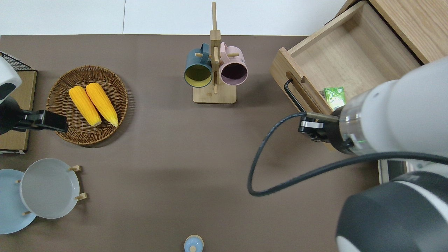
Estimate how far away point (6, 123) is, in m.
0.395
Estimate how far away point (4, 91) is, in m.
0.355
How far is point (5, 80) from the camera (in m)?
0.348
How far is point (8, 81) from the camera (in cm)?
34.9
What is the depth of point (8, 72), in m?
0.352
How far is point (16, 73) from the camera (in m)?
0.360
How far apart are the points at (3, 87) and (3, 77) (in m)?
0.015
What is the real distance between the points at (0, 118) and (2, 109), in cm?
1.6
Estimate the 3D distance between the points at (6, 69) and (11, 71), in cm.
0.6
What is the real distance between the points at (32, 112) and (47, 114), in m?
0.029
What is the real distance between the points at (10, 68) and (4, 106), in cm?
7.0
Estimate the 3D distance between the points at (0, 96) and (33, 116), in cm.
8.2
